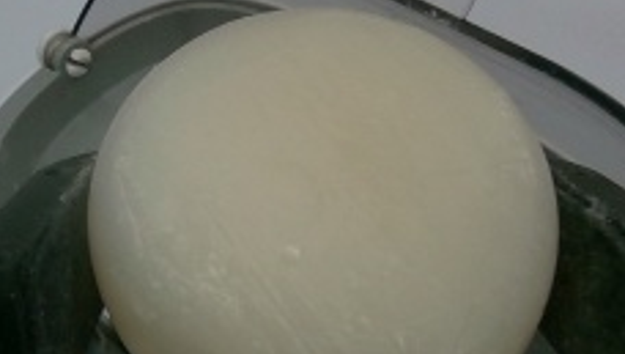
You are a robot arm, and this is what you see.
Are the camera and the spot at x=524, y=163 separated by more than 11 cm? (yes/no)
no
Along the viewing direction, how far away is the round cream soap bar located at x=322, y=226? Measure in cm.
around 7 cm
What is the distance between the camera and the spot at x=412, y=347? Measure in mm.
around 69 mm
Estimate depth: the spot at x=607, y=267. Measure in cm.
around 8 cm
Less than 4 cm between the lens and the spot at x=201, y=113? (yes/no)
no
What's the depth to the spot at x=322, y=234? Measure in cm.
around 7 cm
